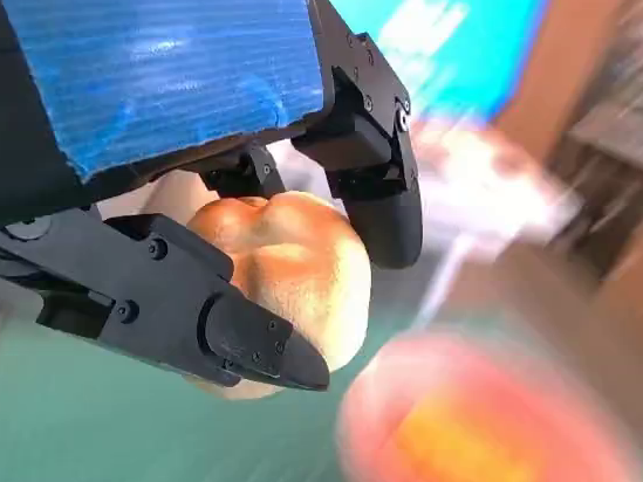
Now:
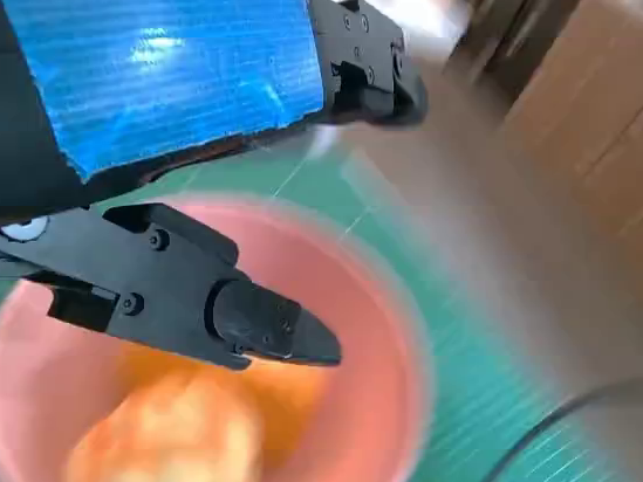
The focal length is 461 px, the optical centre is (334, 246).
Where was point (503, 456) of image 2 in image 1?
out of view
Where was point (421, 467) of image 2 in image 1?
out of view
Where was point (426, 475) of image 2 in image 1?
out of view
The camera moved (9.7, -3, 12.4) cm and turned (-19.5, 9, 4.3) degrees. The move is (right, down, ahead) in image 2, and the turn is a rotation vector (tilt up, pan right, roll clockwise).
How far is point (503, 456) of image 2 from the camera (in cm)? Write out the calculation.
Same point in image 1: out of view, so can't triangulate
Estimated depth ~ 32.9 cm
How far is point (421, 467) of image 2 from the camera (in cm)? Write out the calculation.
Same point in image 1: out of view, so can't triangulate
Estimated depth ~ 30.4 cm
